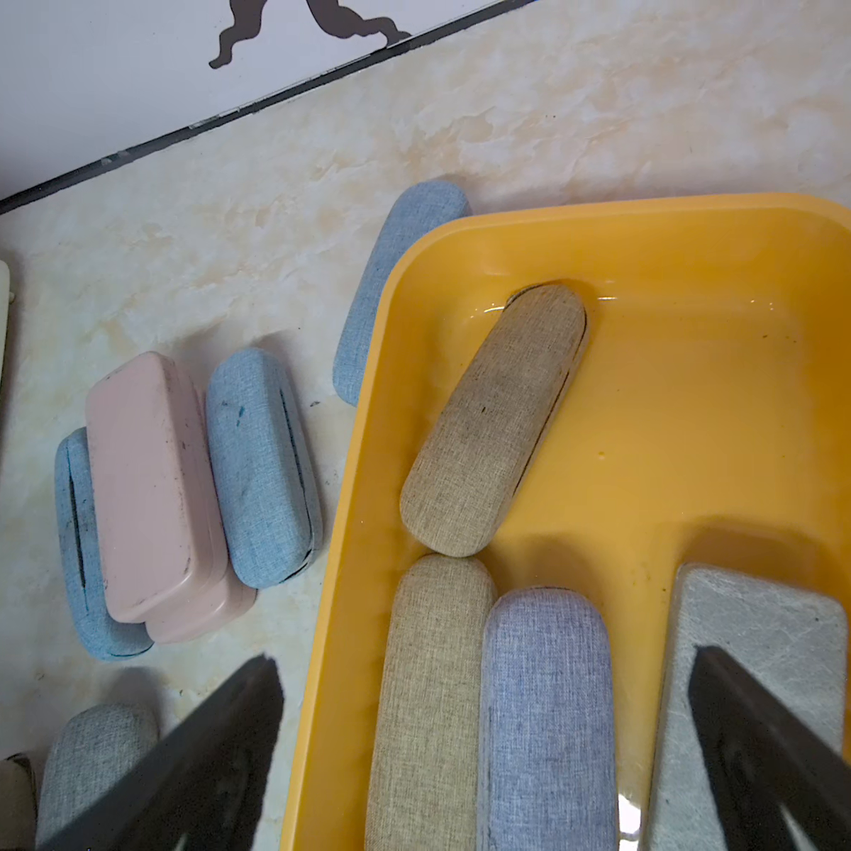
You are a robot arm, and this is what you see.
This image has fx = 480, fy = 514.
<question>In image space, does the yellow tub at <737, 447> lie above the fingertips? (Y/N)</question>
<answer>Y.</answer>
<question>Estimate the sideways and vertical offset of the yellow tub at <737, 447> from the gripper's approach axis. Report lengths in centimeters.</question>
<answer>Shift 14 cm right and 5 cm down.</answer>
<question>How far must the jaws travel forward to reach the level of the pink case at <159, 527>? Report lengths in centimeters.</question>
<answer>It's 17 cm.</answer>
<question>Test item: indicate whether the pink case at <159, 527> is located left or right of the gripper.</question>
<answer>My answer: left.</answer>
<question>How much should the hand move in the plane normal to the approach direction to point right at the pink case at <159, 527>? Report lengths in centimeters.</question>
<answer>Go 21 cm left and 11 cm down.</answer>
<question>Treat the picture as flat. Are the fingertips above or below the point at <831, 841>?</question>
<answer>In the picture, the fingertips are above the point at <831, 841>.</answer>
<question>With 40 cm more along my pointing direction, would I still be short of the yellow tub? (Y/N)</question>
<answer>N.</answer>
